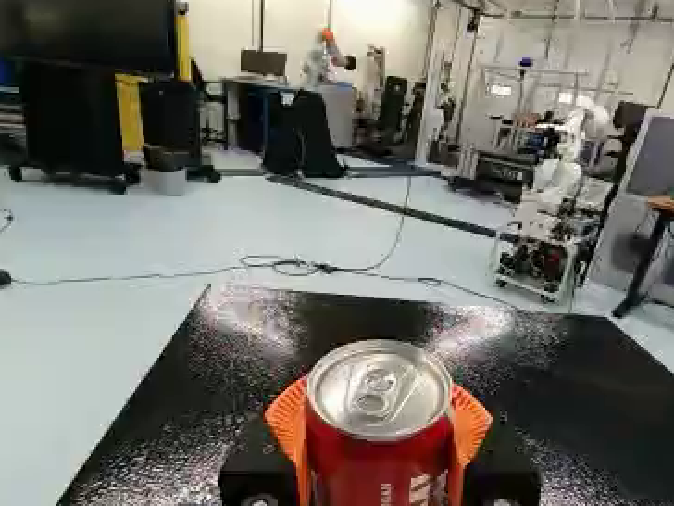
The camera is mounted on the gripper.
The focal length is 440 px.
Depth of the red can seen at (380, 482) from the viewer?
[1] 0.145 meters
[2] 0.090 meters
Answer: [1] 0.145 meters
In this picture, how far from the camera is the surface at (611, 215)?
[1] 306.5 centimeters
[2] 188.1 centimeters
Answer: [1] 306.5 centimeters
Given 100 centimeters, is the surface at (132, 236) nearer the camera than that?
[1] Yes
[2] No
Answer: [2] No
